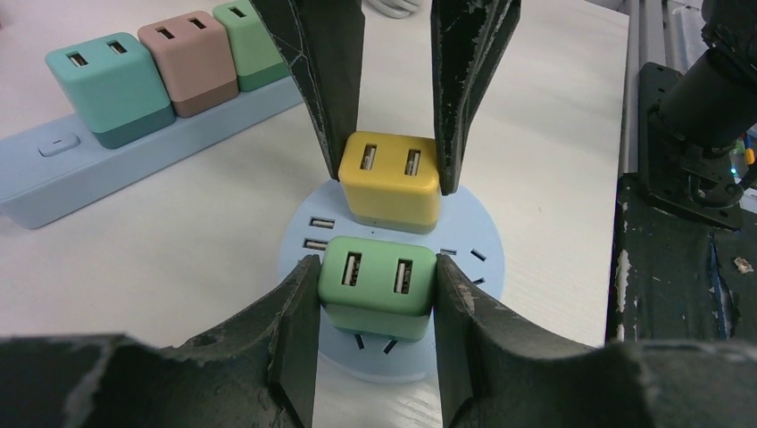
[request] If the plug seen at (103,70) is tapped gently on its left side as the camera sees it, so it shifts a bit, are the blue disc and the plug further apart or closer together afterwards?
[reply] Closer together
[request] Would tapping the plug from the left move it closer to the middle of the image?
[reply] Yes
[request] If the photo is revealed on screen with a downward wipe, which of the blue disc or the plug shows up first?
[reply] The plug
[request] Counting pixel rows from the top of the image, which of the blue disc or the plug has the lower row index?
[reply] The plug
